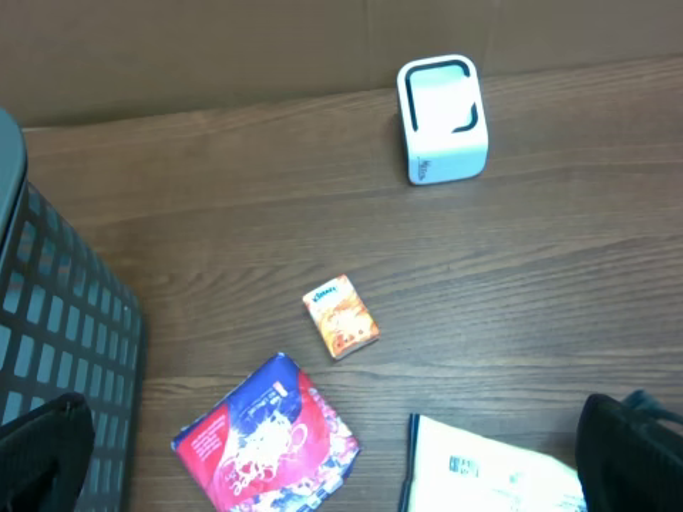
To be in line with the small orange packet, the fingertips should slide 1.9cm right.
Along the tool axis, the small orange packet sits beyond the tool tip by 32.2cm.
